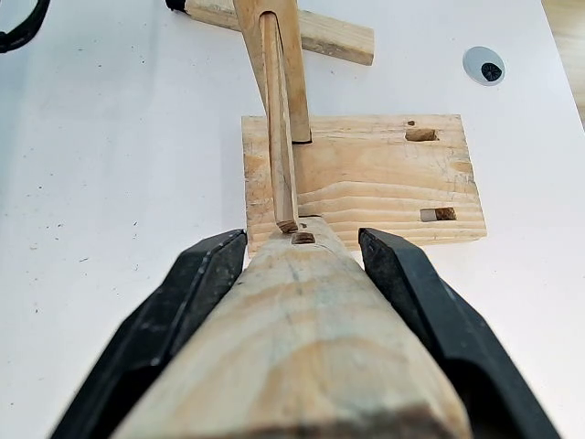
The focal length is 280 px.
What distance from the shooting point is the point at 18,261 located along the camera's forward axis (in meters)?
0.246

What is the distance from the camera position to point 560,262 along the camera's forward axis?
31.6 centimetres

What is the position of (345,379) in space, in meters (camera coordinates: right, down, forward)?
(0.008, 0.027, 0.050)

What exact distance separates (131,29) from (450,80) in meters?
0.379

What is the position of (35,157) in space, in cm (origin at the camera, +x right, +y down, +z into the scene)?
(-25.4, -6.7, 26.6)

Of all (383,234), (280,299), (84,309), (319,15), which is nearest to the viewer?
(280,299)

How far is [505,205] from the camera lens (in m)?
0.321

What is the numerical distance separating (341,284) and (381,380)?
0.93 inches

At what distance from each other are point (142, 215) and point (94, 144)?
0.088m

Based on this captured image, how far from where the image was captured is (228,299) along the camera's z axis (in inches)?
2.70

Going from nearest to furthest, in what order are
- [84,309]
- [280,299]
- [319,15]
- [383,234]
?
[280,299]
[383,234]
[84,309]
[319,15]

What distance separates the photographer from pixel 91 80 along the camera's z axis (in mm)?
288

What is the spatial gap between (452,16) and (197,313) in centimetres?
49.1

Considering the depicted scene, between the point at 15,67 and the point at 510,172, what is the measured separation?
0.560 m

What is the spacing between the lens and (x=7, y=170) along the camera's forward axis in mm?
260

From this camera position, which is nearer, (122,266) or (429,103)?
(122,266)

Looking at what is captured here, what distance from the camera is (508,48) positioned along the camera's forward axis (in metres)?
0.373

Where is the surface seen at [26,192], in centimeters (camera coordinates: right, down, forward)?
(-25.5, -3.3, 25.8)

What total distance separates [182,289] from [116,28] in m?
0.378

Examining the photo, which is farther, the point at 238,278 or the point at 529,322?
the point at 529,322

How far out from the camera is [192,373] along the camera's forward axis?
52mm

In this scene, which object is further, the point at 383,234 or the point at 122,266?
the point at 122,266

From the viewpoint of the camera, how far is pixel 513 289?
30.1 centimetres
